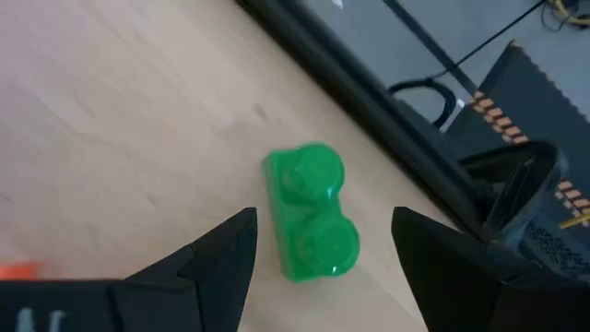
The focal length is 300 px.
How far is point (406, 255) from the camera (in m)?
0.10
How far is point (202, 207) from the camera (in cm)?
13.7
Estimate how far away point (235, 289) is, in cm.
8.0
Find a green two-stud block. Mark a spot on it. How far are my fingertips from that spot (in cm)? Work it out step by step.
Where the fingertips would meet: at (325, 219), depth ~ 10.9 cm
Green two-stud block: at (312, 214), depth ~ 12.3 cm
Ahead = object depth - fingertip depth = 12.3 - 10.9 = 1.4 cm
Right of the fingertips ~ -0.4 cm
Down from the fingertips ~ 0.0 cm
Distance = sqrt(ahead**2 + right**2 + down**2) = sqrt(1.4**2 + (-0.4)**2 + 0.0**2) = 1.5 cm
